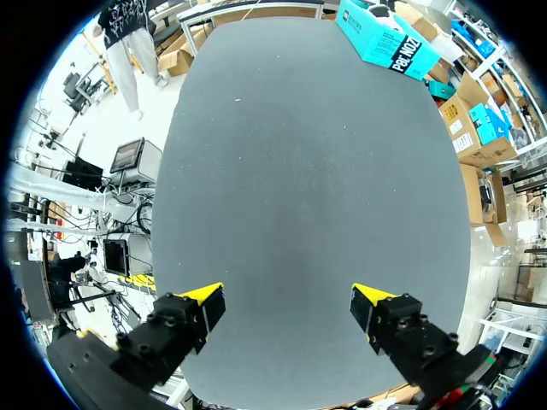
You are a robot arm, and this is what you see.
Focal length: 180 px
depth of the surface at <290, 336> roughly 23.5 cm
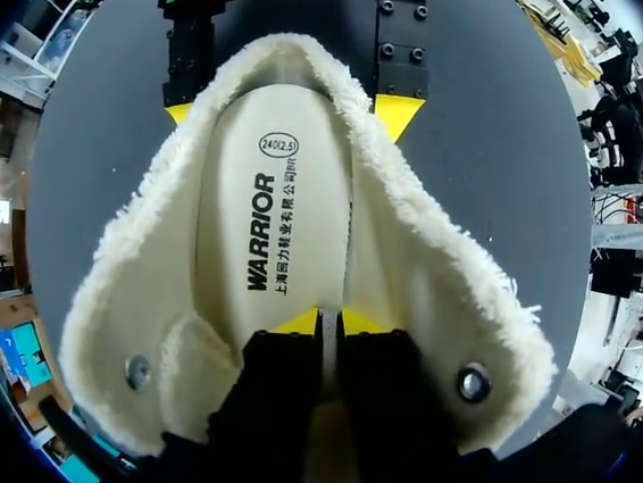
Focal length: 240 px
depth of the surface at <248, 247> roughly 10.5 cm
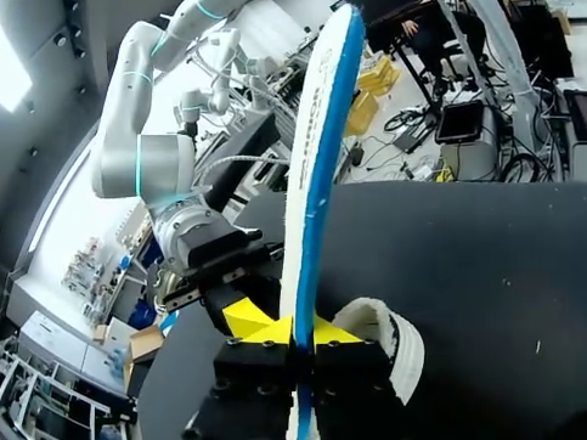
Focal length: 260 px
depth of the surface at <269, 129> roughly 132.8 cm
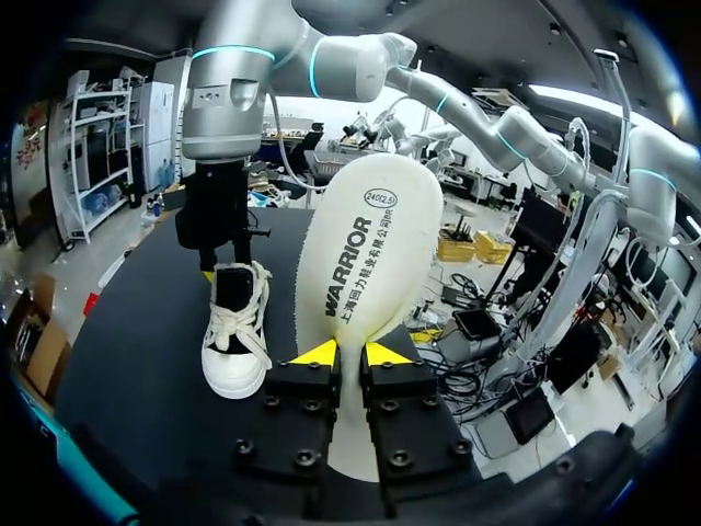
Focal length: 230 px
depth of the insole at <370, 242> roughly 11.2 cm
